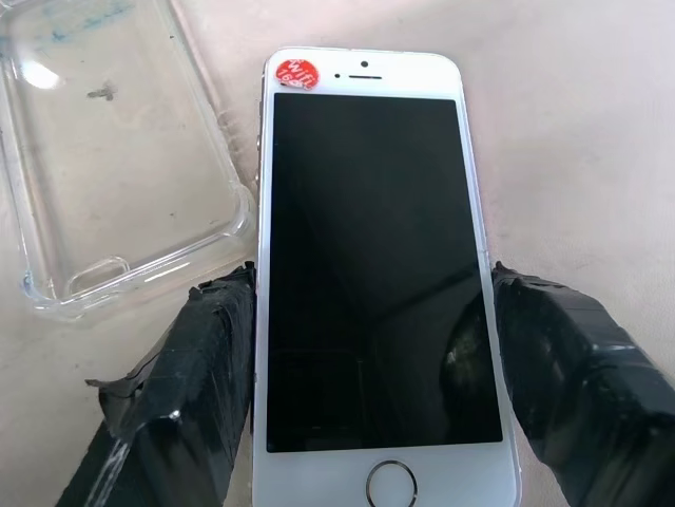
Quick one: depth of the point at x=561, y=24? About 5.5 inches.
I need to know: is the point at x=514, y=47 nearer the camera than the point at x=216, y=233 is? Nope.
Estimate the distance from the camera to the point at x=484, y=450. 3.4 inches from the camera.
distance camera the point at x=41, y=161 Roughly 4.8 inches from the viewpoint.
What distance separates the point at x=18, y=463 from the camera? Its depth is about 3.7 inches.
please estimate depth for the point at x=553, y=77 Roughly 5.2 inches.
how far is the point at x=216, y=233 from the point at x=18, y=463 in real life About 2.7 inches apart.
